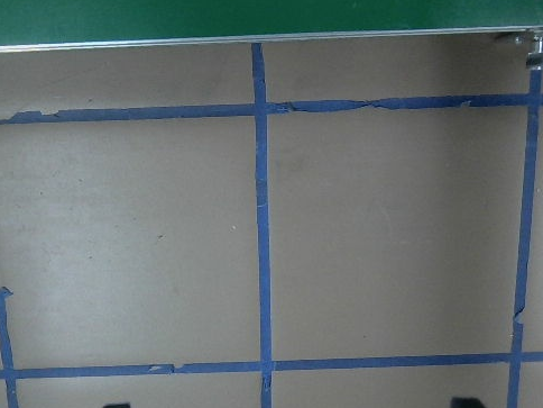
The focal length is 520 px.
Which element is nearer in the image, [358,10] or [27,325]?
[358,10]

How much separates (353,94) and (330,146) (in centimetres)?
4.8

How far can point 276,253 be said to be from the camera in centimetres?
47.8

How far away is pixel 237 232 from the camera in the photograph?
0.473 m

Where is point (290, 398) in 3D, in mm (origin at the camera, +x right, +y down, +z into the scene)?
(18, 189, 501)

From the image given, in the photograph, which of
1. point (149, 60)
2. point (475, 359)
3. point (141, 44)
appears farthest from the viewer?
point (475, 359)

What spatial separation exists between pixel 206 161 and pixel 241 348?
7.13 inches

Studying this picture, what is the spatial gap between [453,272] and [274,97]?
23.1 centimetres

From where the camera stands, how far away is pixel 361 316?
491mm

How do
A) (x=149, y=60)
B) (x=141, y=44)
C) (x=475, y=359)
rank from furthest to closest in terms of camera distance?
(x=475, y=359)
(x=149, y=60)
(x=141, y=44)

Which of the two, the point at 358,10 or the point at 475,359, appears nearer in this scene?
the point at 358,10

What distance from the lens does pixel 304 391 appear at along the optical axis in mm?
500

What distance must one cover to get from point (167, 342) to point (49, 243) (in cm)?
14.3

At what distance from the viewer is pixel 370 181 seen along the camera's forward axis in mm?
471

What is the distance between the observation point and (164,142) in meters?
0.457

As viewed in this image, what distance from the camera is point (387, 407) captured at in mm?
507

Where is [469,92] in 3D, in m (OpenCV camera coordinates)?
(0.172, -0.097, 0.463)

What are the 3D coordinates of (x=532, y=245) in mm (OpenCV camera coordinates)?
(240, 39, 487)

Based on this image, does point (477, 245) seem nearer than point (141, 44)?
No

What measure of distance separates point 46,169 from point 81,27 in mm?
144

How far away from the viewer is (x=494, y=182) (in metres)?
0.476

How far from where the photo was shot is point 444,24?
380 mm

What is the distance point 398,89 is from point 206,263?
0.230 metres
